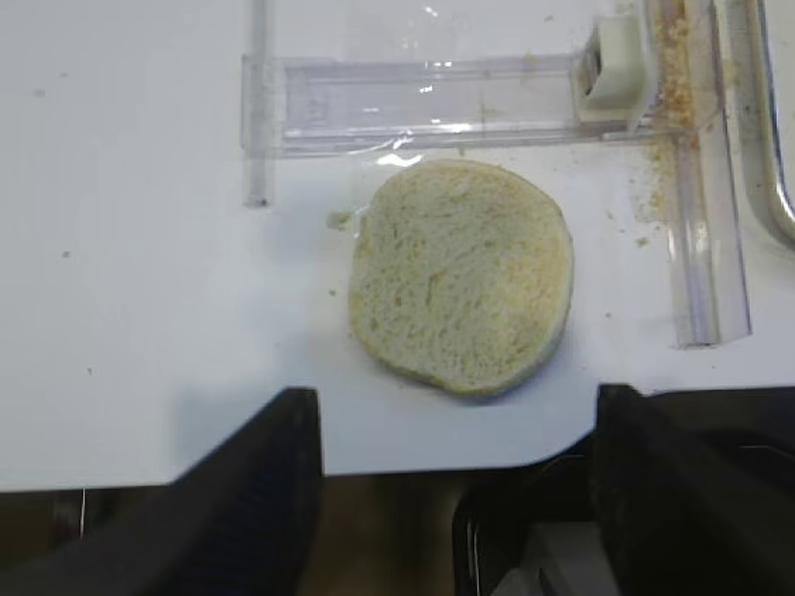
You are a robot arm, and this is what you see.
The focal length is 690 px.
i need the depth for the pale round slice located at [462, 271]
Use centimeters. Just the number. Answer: 25
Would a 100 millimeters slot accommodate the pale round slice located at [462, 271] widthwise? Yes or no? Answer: Yes.
